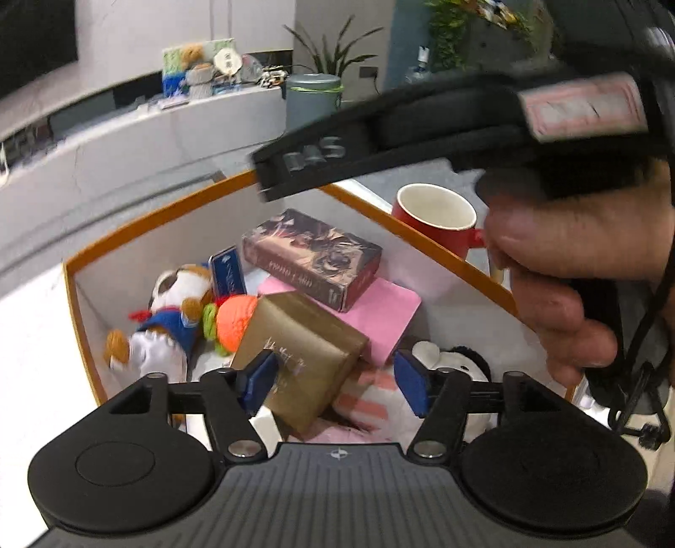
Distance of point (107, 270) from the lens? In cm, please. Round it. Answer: Depth: 20 centimeters.
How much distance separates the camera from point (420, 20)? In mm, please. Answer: That's 1631 millimeters.
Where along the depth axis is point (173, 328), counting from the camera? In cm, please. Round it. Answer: 20 centimeters, roughly.
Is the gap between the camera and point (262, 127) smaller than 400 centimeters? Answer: yep
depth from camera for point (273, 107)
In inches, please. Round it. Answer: Estimated at 56 inches.
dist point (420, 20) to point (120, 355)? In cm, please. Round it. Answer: Roughly 253 centimeters.
